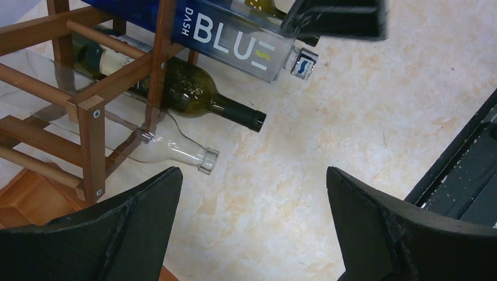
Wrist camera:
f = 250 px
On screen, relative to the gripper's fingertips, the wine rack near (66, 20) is higher.
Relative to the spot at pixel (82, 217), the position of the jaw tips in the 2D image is higher.
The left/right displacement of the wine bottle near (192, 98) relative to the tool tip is 8.1 cm to the left.
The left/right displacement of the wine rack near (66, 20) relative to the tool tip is 20.4 cm to the left.
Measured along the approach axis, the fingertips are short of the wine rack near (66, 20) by 19.5 cm.
